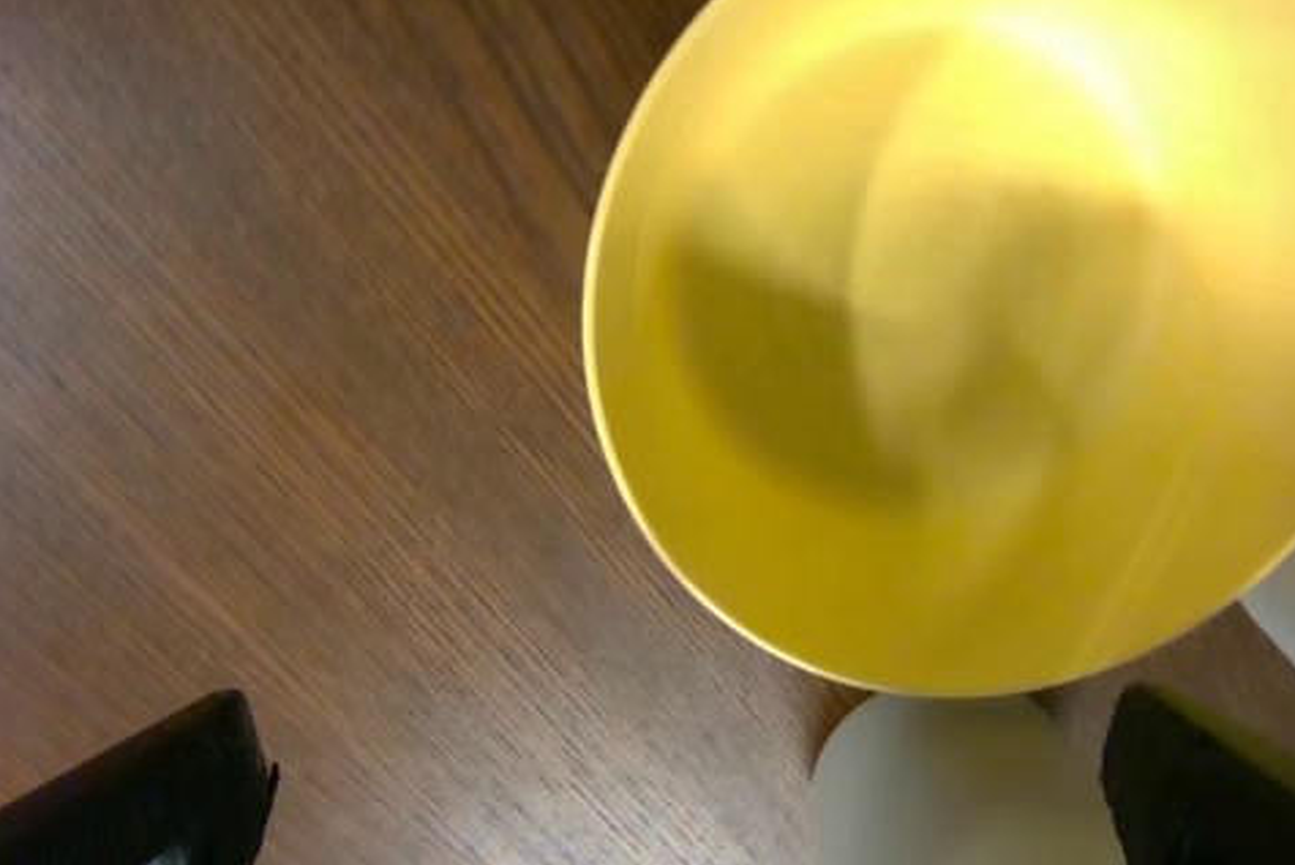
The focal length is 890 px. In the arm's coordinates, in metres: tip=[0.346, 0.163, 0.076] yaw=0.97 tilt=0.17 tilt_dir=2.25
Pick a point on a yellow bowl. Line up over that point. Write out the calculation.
Yellow bowl: at (1010, 246)
Where the gripper would land: (675, 553)
Error right in the image ~ 0.065 m
Error up in the image ~ 0.043 m
Image right, in the arm's axes = (cos(yaw), sin(yaw)) = (cos(0.97), sin(0.97)) = (0.565, 0.825)
Image up, in the arm's axes = (-sin(yaw), cos(yaw)) = (-0.825, 0.565)
Move = error right * image right + error up * image up = 0.065 * (0.565, 0.825) + 0.043 * (-0.825, 0.565) = (0.001, 0.078) m
Target = tip + move = (0.346, 0.163) + (0.001, 0.078) = (0.347, 0.241) m
Length of the move = sqrt(0.001**2 + 0.078**2) = 0.078 m
Lined up before moving (within 0.02 m)? 0.078 >= 0.02, so no
